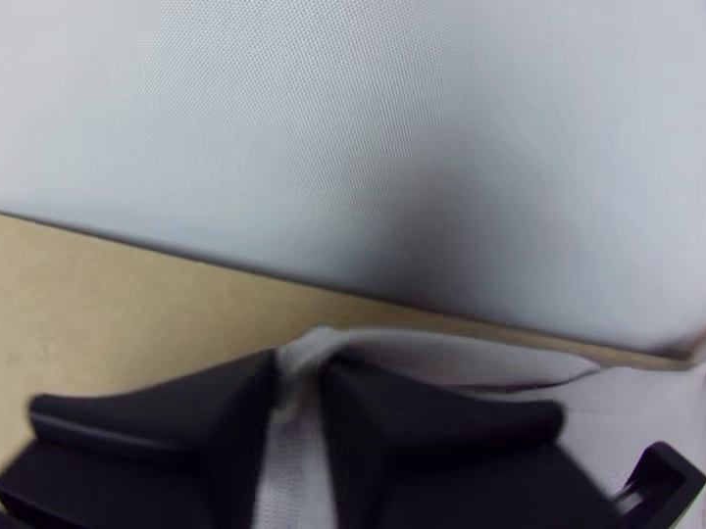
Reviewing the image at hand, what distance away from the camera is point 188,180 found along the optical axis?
5.38 inches

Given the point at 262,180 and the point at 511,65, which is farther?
the point at 262,180

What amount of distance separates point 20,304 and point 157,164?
0.311ft

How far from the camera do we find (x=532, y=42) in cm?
9.8

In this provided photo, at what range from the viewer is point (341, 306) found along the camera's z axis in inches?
6.29

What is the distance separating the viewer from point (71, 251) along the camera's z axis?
0.123 m

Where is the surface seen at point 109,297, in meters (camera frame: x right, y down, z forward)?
(-0.105, 0.014, 0.119)

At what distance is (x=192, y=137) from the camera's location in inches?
4.78

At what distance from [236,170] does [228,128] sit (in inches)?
0.83

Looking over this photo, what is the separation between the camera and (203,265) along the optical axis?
14.7cm

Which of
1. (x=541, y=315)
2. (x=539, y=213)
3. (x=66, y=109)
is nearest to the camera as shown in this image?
(x=66, y=109)

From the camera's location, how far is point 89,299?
11.4cm

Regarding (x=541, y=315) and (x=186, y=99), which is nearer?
(x=186, y=99)

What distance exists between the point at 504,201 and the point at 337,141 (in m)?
0.090

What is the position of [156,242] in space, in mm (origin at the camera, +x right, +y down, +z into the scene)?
(-105, -12, 161)

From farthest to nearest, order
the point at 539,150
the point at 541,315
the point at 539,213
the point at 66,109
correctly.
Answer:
the point at 541,315
the point at 539,213
the point at 539,150
the point at 66,109

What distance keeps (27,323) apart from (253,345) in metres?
0.105

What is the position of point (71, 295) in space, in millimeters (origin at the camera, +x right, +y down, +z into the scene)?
(-123, 14, 111)

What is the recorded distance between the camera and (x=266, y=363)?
87mm

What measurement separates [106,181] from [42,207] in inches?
2.22

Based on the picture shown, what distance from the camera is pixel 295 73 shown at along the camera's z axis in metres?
0.108

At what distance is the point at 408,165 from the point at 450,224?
4.3cm
